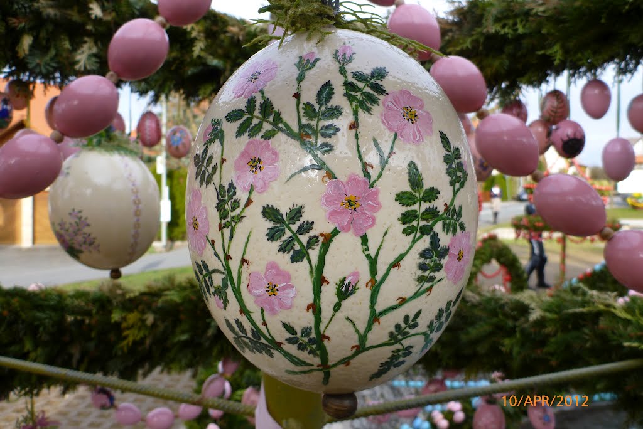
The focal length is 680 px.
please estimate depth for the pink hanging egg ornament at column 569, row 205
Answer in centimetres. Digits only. 47.9
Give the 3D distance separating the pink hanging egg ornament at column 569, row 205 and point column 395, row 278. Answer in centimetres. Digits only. 14.5
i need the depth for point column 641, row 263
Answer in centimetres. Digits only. 47.6
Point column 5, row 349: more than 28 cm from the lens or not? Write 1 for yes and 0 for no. 1
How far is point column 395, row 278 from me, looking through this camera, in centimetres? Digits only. 43.0
